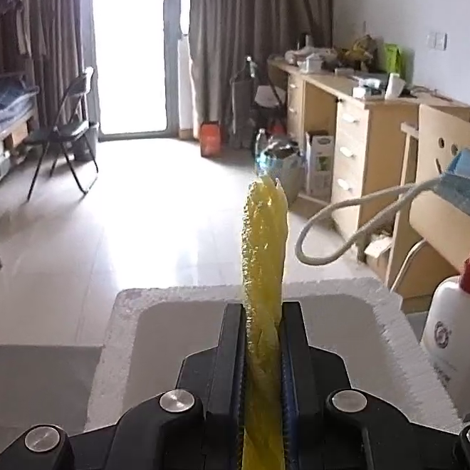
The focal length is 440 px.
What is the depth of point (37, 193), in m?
2.605
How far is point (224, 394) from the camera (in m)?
0.082
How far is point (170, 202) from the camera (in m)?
2.553
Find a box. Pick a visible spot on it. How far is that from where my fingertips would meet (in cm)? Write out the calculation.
Where the fingertips would meet: pixel (259, 317), depth: about 13.1 cm
Box: pixel (322, 145), depth: about 247.7 cm
Ahead = object depth - fingertip depth = 247.7 - 13.1 = 234.6 cm
Right of the fingertips: about 35.5 cm
Down from the fingertips: about -36.2 cm
Straight-line distance = sqrt(ahead^2 + right^2 + down^2) = sqrt(234.6^2 + 35.5^2 + (-36.2)^2) = 240.0 cm
